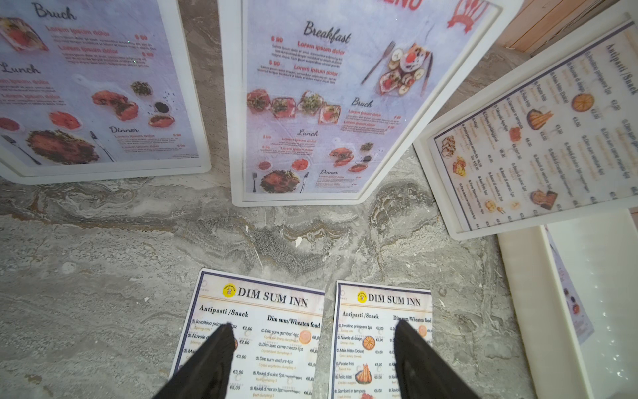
Prompt: Which side of the fingers is the DIM SUM INN holder at x=537, y=64 on, and how far over?
Response: 23.4 cm right to line up with the DIM SUM INN holder at x=537, y=64.

Prompt: Tell me the along-axis distance from the gripper's tips to the DIM SUM INN holder at x=537, y=64.
Response: 20.7 cm more.

